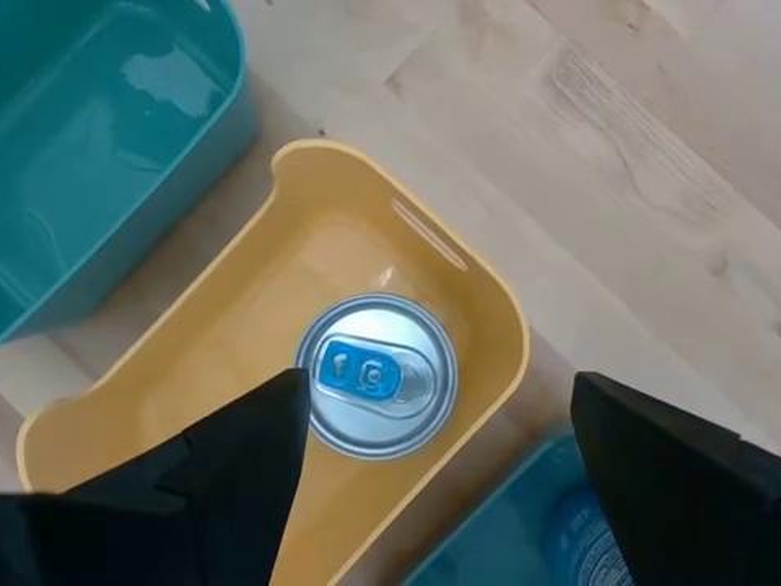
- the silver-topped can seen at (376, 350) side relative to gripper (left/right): left
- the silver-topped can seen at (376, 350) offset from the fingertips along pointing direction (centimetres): 5.1
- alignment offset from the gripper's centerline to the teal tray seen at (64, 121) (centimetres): left: 20.0; up: 4.4
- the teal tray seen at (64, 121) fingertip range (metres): 0.302
